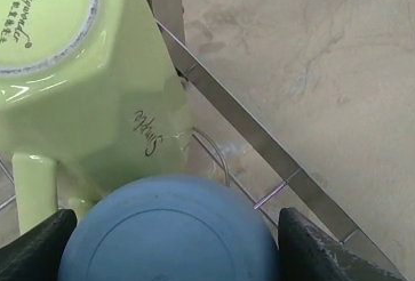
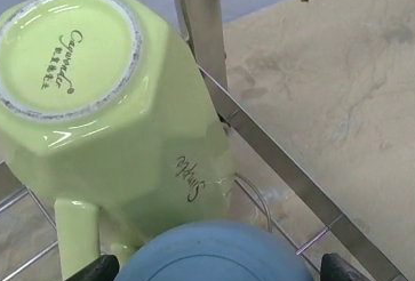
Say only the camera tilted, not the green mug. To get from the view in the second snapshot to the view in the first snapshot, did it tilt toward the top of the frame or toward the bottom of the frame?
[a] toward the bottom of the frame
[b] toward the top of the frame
[a] toward the bottom of the frame
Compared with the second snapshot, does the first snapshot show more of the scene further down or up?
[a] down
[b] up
[a] down
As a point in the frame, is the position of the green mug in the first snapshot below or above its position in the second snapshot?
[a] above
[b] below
[a] above
